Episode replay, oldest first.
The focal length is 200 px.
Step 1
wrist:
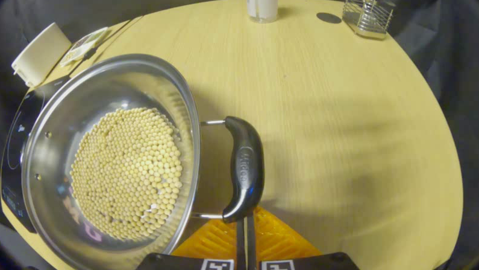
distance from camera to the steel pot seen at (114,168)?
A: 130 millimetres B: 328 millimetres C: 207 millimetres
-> C
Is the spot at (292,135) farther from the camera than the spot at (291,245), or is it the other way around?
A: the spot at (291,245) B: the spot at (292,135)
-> B
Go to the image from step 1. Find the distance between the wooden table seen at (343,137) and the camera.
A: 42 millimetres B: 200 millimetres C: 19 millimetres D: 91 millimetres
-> B
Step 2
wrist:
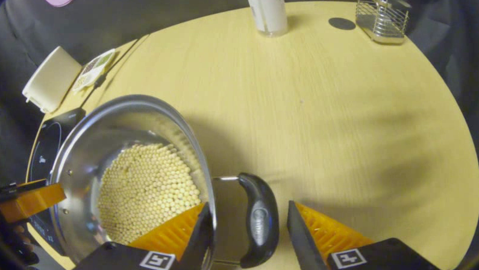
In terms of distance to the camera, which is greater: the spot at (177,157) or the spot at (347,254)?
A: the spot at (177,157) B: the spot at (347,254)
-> A
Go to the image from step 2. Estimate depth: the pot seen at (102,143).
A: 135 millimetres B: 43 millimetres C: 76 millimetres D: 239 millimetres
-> D
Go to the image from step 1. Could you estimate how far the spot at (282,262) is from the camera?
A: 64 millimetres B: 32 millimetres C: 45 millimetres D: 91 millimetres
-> A
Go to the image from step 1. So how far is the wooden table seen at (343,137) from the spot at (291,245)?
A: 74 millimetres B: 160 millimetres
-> B
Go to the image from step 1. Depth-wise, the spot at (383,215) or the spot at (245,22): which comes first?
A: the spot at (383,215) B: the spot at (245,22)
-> A
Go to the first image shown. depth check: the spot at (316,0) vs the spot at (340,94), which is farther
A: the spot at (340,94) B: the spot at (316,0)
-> B
